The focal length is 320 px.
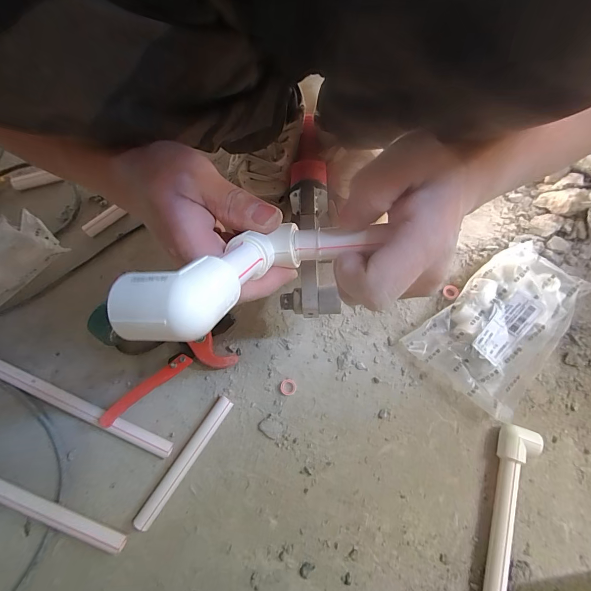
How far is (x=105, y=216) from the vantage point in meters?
0.506

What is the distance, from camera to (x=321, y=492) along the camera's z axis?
0.398m

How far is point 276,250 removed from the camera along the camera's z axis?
20.4 centimetres

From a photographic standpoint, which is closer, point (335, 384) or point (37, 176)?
point (335, 384)

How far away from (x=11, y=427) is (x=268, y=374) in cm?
35.2

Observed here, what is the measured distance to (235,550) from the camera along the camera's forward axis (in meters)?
0.380

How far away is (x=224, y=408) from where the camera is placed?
42.2 centimetres

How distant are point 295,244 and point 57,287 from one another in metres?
0.457

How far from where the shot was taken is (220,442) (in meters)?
0.422

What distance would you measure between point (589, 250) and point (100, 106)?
2.035 feet

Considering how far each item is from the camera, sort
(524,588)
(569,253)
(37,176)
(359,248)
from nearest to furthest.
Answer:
(359,248), (524,588), (569,253), (37,176)

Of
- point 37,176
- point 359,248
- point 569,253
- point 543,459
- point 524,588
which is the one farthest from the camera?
point 37,176

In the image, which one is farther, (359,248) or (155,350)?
(155,350)

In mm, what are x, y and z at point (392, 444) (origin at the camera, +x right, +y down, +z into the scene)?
(125, 191, 411)

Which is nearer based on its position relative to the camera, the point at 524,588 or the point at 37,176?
the point at 524,588

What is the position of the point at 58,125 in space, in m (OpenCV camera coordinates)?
(-0.128, -0.092, 0.174)

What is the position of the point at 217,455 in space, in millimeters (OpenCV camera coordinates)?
(-101, 209, 417)

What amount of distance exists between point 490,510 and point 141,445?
438 mm

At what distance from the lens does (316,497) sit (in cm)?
39.7

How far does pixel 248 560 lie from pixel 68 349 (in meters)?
0.367

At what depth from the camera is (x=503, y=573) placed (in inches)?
13.50

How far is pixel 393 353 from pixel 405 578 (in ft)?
0.839

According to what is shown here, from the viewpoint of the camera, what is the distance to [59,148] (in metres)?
0.239
